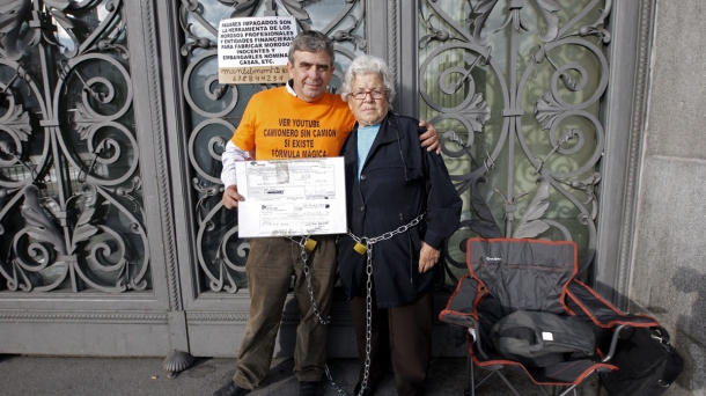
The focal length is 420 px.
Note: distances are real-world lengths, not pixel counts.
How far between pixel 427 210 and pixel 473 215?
937mm

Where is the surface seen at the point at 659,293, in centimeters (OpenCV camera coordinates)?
(206, 64, 283)

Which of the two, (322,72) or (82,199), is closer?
(322,72)

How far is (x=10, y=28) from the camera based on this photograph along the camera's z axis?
321 cm

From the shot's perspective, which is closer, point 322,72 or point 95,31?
point 322,72

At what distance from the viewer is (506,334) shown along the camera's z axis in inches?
96.6

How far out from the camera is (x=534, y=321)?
248 centimetres

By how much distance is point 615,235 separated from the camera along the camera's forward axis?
3166 millimetres

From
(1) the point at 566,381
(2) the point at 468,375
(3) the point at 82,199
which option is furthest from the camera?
(3) the point at 82,199

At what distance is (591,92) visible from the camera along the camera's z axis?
318 cm

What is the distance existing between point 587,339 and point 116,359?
351 centimetres

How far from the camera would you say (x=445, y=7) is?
3123 millimetres

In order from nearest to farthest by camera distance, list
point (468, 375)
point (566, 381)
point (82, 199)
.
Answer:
point (566, 381) → point (468, 375) → point (82, 199)

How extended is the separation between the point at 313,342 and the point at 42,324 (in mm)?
2382

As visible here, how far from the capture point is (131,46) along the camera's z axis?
3.12 meters

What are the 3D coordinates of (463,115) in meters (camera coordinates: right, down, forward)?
(0.83, -0.62, 3.16)

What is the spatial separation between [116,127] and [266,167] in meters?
1.57

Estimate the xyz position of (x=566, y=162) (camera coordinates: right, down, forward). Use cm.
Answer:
(166, -27, 328)

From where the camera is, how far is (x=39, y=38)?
3.21m

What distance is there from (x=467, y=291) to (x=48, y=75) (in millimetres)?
3512

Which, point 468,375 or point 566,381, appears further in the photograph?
point 468,375

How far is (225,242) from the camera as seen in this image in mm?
3379

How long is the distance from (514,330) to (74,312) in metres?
3.41
